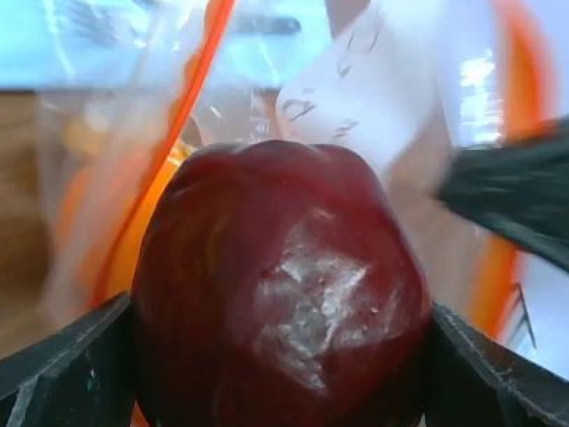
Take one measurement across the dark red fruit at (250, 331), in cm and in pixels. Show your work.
Physical span: about 6.6 cm
Endpoints: (135, 341), (431, 318)
Span in pixels = sqrt((431 - 135)^2 + (341 - 318)^2) = 297 px
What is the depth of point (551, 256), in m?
0.128
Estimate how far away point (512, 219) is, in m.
0.127
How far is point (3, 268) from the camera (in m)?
0.272
